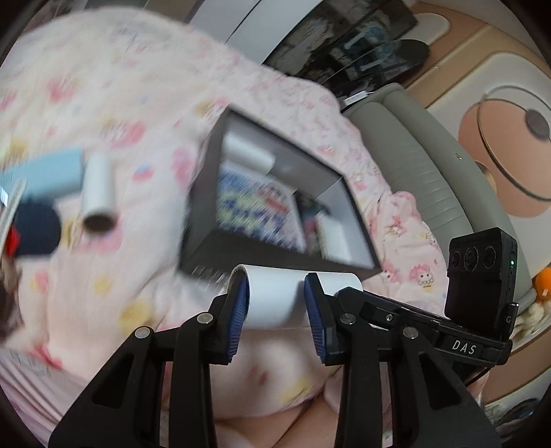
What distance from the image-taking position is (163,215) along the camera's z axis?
0.681 ft

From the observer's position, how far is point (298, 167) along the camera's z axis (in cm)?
39.0

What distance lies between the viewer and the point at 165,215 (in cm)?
20.9

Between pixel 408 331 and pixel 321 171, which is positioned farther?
pixel 321 171

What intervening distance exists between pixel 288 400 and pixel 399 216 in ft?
2.03

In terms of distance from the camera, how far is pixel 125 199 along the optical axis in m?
0.19

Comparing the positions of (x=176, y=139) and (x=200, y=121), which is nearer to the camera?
(x=176, y=139)

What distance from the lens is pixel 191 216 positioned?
213 mm

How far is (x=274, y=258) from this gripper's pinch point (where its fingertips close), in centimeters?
6.9

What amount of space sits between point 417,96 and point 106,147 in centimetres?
173.5

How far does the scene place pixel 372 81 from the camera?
1.64m

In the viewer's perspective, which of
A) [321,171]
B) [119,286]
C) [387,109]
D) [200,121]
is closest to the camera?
[119,286]

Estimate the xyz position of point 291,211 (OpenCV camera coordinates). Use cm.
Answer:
(2.7, -2.6, 35.3)

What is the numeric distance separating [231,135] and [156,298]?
260 millimetres

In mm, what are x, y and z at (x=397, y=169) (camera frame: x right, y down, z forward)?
(616, -295, 925)

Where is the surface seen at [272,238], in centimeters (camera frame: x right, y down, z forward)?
(-0.5, 1.5, 29.1)

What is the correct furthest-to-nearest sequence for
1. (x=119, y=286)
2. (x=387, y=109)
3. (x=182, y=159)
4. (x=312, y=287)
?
(x=387, y=109), (x=182, y=159), (x=119, y=286), (x=312, y=287)

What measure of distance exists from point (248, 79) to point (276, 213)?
61.2 cm

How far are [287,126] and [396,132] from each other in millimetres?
869

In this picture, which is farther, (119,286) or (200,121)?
(200,121)

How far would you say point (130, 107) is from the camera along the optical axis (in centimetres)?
25.9

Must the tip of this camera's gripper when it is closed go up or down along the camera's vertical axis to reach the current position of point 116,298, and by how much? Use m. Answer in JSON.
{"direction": "down", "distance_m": 0.026}

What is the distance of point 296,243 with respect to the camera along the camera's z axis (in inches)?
12.56

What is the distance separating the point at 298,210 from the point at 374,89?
152.0cm

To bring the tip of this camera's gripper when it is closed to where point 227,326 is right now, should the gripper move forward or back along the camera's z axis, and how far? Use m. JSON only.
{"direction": "back", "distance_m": 0.052}

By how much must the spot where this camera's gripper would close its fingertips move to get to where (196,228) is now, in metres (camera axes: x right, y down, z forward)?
(-0.074, -0.033, 0.059)

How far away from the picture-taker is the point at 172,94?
0.31 meters
